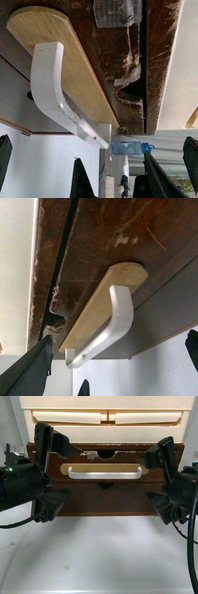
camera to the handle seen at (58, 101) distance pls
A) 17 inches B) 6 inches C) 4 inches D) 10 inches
C) 4 inches
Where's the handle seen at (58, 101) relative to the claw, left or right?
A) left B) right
A) left
